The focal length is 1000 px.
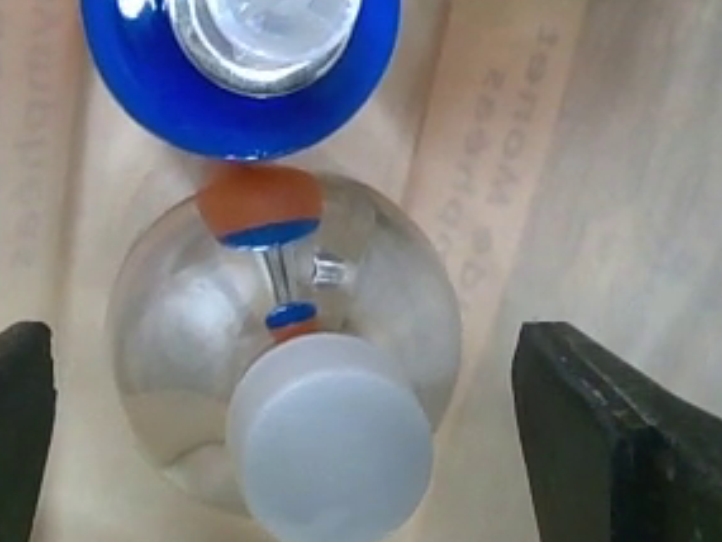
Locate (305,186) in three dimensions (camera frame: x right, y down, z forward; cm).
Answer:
(-1.1, -1.7, 20.1)

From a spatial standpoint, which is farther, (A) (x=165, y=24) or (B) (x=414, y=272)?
(B) (x=414, y=272)

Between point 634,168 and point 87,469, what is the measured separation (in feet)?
0.636

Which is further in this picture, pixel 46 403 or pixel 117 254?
pixel 117 254

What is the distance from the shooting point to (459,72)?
0.285 metres

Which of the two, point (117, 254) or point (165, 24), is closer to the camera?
point (165, 24)

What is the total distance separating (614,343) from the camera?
19.9 cm

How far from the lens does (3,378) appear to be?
123 mm

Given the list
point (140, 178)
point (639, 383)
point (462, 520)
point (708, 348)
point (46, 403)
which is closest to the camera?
point (639, 383)

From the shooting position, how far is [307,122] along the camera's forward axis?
16.8 centimetres

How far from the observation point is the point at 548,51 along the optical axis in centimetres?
24.0

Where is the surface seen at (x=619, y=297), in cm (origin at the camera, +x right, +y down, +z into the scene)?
(5.1, 0.5, 20.0)

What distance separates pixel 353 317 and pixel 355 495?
42 millimetres

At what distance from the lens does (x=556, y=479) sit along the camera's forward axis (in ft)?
0.422

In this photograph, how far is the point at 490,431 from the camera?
0.775ft

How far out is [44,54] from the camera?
10.45 inches

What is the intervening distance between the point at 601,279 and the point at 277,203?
2.69 inches

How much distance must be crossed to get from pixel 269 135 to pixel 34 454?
6.4 cm

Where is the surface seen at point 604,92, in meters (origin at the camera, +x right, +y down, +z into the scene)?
(0.052, -0.039, 0.216)

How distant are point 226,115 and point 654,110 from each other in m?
0.088

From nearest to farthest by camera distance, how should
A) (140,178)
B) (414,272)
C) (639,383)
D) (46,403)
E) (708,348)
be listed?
(639,383) → (46,403) → (708,348) → (414,272) → (140,178)

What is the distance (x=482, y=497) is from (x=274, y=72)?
132 millimetres

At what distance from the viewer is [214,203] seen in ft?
0.657
